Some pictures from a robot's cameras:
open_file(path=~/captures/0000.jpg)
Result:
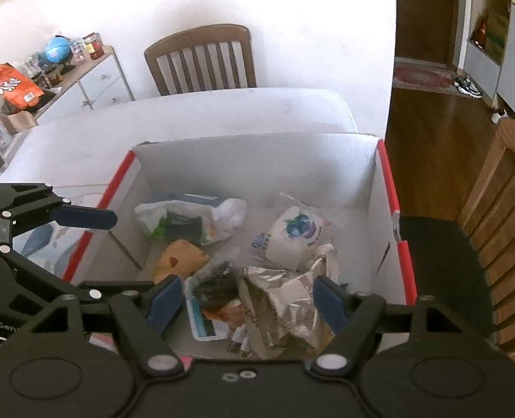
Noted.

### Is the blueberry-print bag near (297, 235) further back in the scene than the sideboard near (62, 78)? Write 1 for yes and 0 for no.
0

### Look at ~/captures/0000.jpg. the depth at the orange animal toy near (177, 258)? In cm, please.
About 25.8 centimetres.

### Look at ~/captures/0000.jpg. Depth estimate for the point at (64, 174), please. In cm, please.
About 46.5 centimetres.

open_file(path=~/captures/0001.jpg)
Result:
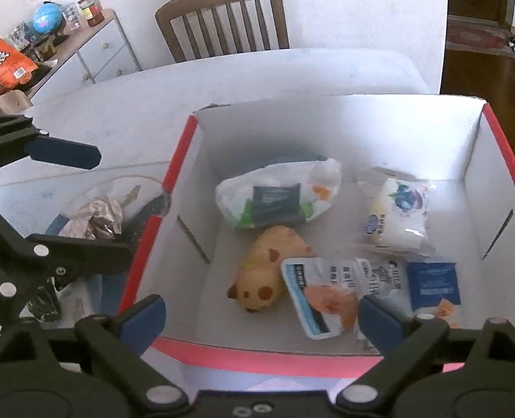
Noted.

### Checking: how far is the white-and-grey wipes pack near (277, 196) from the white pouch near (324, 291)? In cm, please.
About 8.6 centimetres.

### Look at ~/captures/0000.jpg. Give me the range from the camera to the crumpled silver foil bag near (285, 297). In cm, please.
About 20.2 centimetres.

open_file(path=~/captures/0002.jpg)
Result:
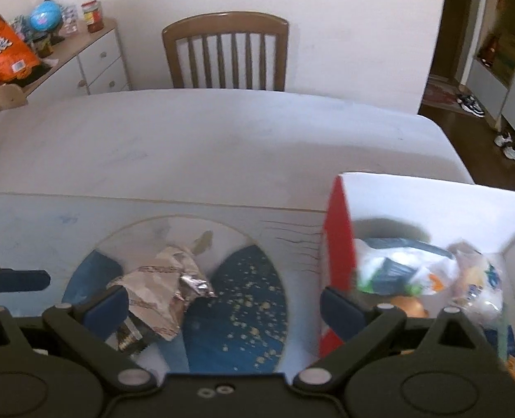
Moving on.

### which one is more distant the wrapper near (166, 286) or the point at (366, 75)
The point at (366, 75).

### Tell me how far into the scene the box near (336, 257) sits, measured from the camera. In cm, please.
About 22.2 centimetres.

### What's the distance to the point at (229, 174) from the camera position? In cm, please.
About 38.0 centimetres.

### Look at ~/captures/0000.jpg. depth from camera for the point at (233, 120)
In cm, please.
About 48.0 centimetres.

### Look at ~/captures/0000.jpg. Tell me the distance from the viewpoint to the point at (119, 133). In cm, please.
About 52.6 centimetres.

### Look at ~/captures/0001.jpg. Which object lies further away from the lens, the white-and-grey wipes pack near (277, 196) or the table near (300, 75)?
The table.

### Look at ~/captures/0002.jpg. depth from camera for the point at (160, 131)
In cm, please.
About 44.4 centimetres.

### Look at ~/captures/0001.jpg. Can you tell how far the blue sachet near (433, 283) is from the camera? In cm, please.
About 23.2 centimetres.

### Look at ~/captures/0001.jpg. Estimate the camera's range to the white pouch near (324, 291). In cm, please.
About 22.9 centimetres.

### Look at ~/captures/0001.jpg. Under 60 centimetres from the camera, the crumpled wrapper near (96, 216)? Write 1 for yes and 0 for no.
1

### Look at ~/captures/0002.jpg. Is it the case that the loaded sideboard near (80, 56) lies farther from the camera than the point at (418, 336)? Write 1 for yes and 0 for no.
1

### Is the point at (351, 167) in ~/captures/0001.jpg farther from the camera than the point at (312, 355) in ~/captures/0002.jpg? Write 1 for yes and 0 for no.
1

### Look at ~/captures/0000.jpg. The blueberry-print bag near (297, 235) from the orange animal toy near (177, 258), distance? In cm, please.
About 11.6 centimetres.

